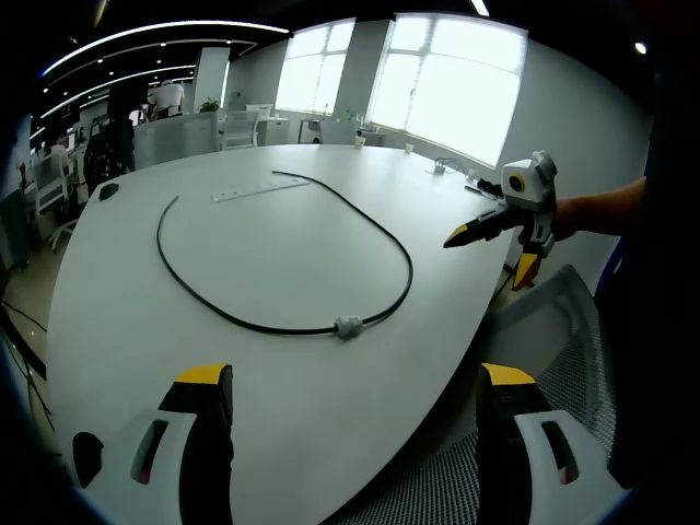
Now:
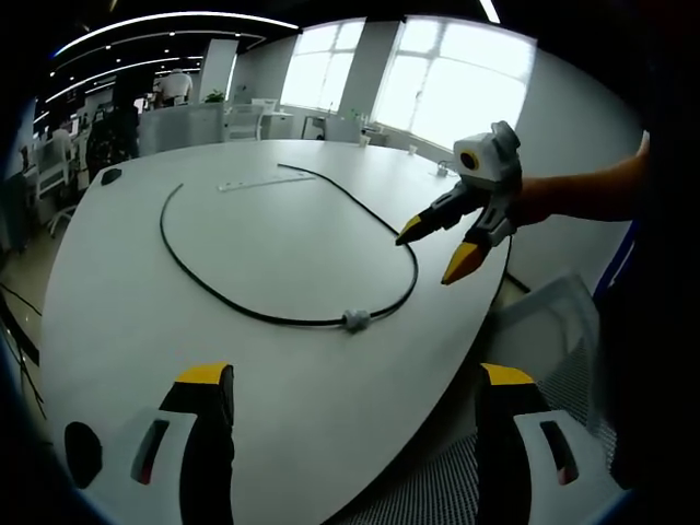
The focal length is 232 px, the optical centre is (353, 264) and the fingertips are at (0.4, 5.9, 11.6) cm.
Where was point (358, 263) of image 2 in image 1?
[353, 268]
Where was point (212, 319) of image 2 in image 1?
[208, 331]
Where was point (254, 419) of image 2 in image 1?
[252, 426]
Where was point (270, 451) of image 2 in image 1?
[268, 456]
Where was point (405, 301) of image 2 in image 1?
[399, 305]
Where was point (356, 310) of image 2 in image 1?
[347, 317]
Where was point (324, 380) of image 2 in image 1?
[317, 387]
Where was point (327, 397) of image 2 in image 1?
[321, 404]
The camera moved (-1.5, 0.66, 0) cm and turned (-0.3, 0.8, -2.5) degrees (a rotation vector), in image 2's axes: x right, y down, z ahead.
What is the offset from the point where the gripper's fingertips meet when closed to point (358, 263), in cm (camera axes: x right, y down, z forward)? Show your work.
Same point in image 1: (353, 268)
Lens distortion: small
Corrected for the turn = (353, 268) rotated by (0.3, -0.8, 2.5) degrees = (350, 267)
Parallax in x = 350 − 358 = -8 px, too small to triangulate
Depth by eye ≈ 37.7 cm
Right of the camera ≈ 0.7 cm
Down from the camera ≈ -0.3 cm
From the fingertips = (right, down, depth) − fingertips = (0.7, -0.3, 37.7) − (0.4, 5.9, 11.6) = (0.3, -6.2, 26.1) cm
Would closing now pinch that exact spot? no
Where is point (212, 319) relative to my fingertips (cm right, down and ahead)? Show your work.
Same point in image 1: (208, 331)
Lens distortion: too large to triangulate
Depth by eye ≈ 22.2 cm
Right of the camera ≈ -16.0 cm
Down from the camera ≈ 6.2 cm
From the fingertips = (right, down, depth) − fingertips = (-16.0, 6.2, 22.2) − (0.4, 5.9, 11.6) = (-16.4, 0.3, 10.6) cm
Would closing now pinch that exact spot? no
